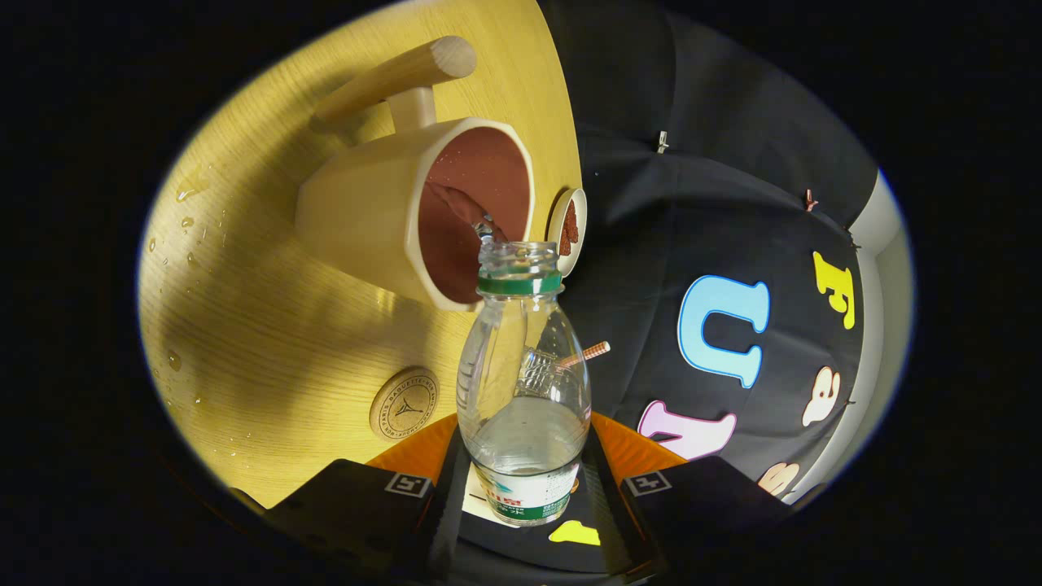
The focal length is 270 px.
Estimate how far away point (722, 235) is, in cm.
66.8
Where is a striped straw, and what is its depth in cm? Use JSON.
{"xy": [595, 351], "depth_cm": 32.0}
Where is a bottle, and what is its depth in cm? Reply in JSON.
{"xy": [523, 395], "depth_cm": 9.0}
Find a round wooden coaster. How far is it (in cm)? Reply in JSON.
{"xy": [407, 397], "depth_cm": 21.0}
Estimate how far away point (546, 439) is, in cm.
9.1
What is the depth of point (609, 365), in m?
0.616
